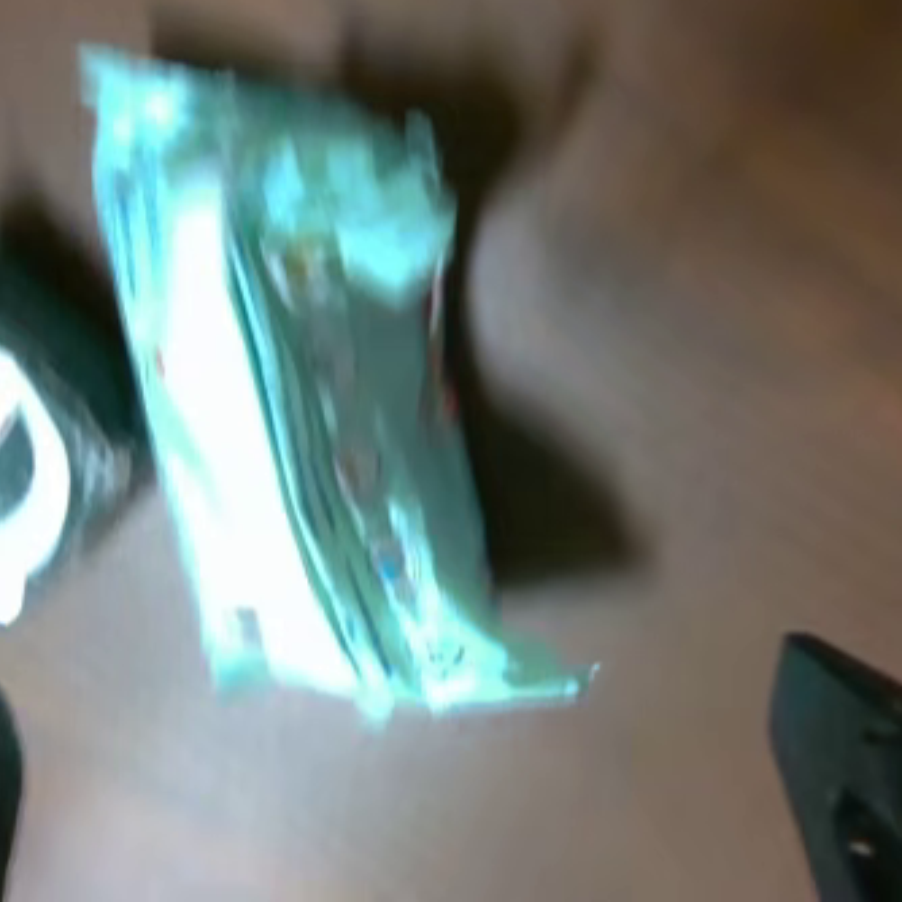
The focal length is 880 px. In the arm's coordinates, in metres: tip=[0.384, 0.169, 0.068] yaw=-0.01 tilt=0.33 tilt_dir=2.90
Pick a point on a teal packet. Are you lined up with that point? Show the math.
Teal packet: at (295, 390)
Going straight down, the gripper lands at: (502, 459)
Gap right in the picture ≈ -0.025 m
Gap up in the picture ≈ 0.023 m
Picture right, in the arm's axes = (cos(yaw), sin(yaw)) = (cos(-0.01), sin(-0.01)) = (1.000, -0.010)
Picture up, in the arm's axes = (-sin(yaw), cos(yaw)) = (0.010, 1.000)
Move = gap right × picture right + gap up × picture up = -0.025 × (1.000, -0.010) + 0.023 × (0.010, 1.000) = (-0.025, 0.023) m
New position = tip + move = (0.384, 0.169) + (-0.025, 0.023) = (0.359, 0.192) m
Length of the move = √((-0.025)² + 0.023²) = 0.034 m
Lined up (within 0.02 m)? 0.034 ≥ 0.02, so no
